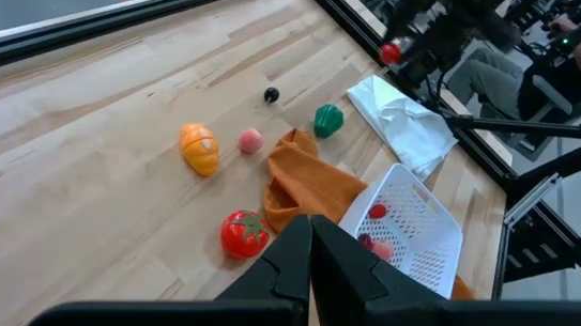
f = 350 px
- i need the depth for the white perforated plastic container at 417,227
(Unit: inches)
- 21.3 in
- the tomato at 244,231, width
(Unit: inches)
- 2.1 in
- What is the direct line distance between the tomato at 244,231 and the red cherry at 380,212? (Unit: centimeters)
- 25.1 cm
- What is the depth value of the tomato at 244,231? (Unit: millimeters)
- 376 mm
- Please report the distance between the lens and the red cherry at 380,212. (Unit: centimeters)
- 53.7 cm
